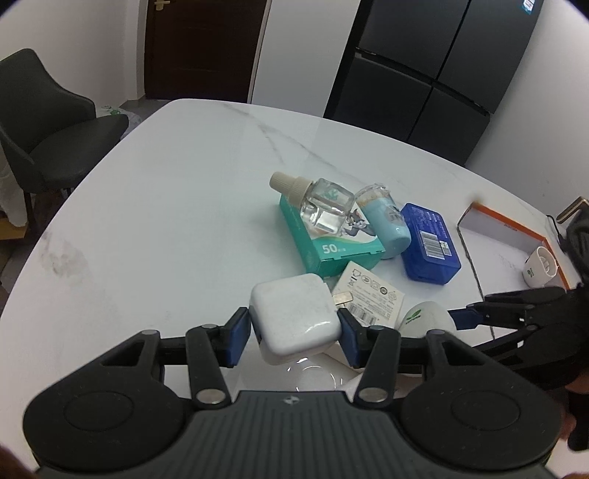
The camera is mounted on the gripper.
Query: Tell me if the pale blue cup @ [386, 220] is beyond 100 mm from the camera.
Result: yep
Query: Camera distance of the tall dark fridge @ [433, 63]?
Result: 911 mm
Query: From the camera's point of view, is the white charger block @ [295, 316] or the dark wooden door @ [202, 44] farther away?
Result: the dark wooden door
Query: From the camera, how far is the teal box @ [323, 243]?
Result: 231 mm
